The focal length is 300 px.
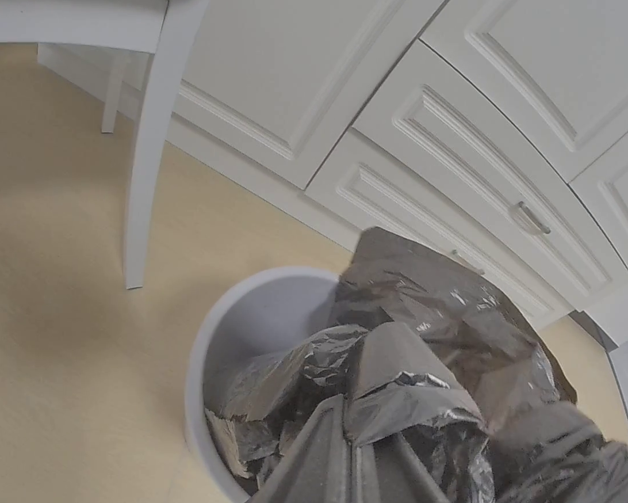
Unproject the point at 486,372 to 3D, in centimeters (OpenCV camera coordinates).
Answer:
(13.1, 9.5, 19.7)

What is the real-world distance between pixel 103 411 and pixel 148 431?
6.2 cm

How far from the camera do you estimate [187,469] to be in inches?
12.40

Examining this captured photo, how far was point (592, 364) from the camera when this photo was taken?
121.3 centimetres

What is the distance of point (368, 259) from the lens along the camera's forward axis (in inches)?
11.60

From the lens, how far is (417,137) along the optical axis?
47.8 cm

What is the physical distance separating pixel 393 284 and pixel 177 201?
1.515 ft

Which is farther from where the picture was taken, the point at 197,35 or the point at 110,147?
the point at 110,147

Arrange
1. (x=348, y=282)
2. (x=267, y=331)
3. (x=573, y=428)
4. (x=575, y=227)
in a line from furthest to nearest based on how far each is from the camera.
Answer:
(x=575, y=227) > (x=267, y=331) > (x=348, y=282) > (x=573, y=428)

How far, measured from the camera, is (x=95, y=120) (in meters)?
0.551

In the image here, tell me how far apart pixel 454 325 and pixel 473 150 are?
0.366 meters

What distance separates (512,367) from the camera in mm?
186

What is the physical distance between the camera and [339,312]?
299mm

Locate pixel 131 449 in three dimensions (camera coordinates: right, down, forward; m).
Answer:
(-0.230, 0.240, 0.297)

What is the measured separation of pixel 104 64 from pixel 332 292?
673 millimetres

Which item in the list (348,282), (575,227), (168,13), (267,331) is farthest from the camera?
(575,227)

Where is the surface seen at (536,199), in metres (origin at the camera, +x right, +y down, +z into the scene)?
(0.432, -0.102, 0.483)

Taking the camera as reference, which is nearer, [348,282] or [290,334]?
[348,282]

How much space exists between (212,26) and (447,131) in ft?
1.460

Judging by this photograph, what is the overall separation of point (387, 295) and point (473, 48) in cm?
40.4

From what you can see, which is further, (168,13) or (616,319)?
(616,319)

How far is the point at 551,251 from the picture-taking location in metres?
0.545

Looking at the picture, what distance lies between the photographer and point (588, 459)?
105 millimetres
